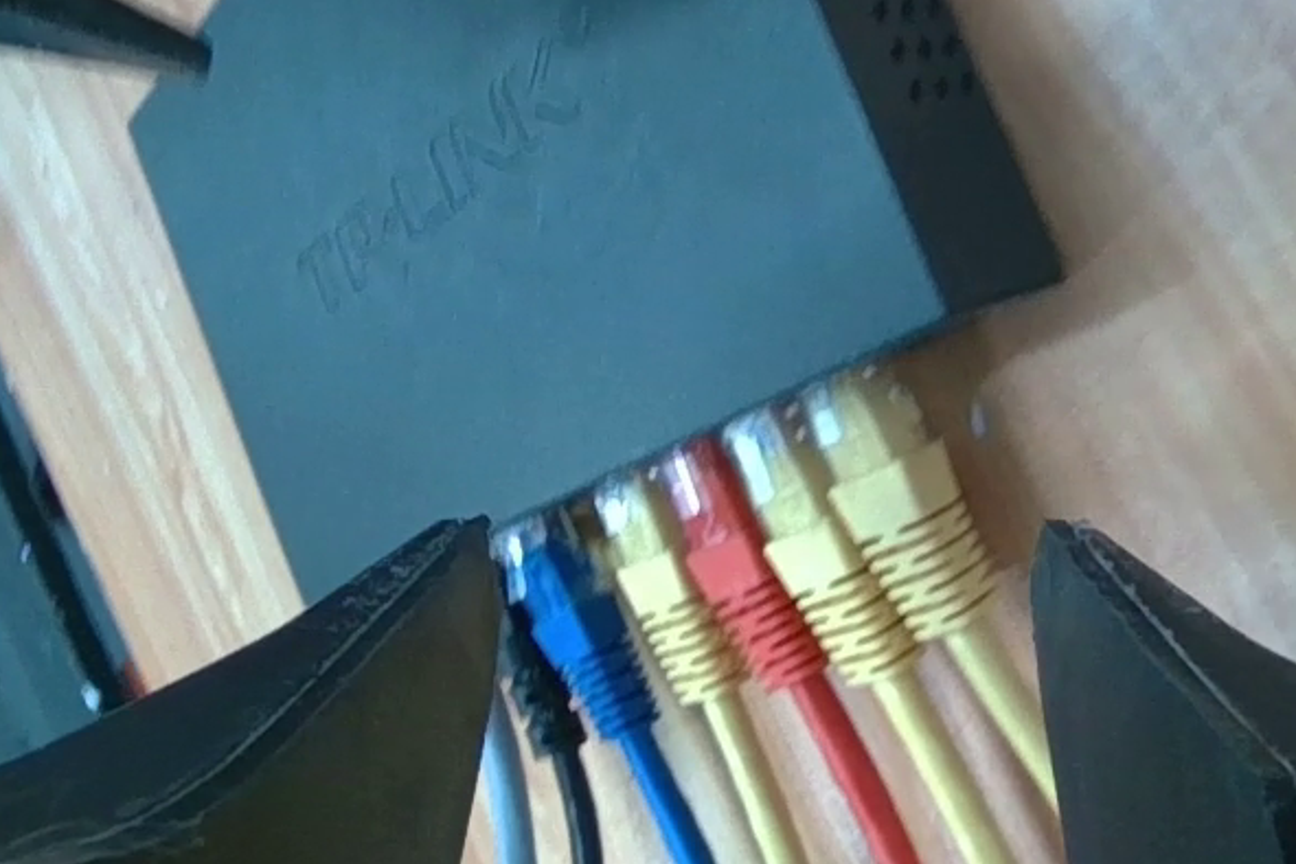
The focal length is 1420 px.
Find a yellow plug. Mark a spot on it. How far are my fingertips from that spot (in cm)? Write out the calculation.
Where the fingertips would meet: at (759, 558), depth ≈ 14.9 cm
Yellow plug: at (680, 632), depth ≈ 20.2 cm
Forward = object depth − fingertip depth = 20.2 − 14.9 = 5.3 cm
Right of the fingertips ≈ -1.1 cm
Down from the fingertips ≈ 1.7 cm
Distance = √(forward² + right² + down²) = √(5.3² + (-1.1)² + 1.7²) = 5.7 cm
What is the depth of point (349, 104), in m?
0.21
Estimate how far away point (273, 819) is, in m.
0.09
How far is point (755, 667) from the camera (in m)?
0.20
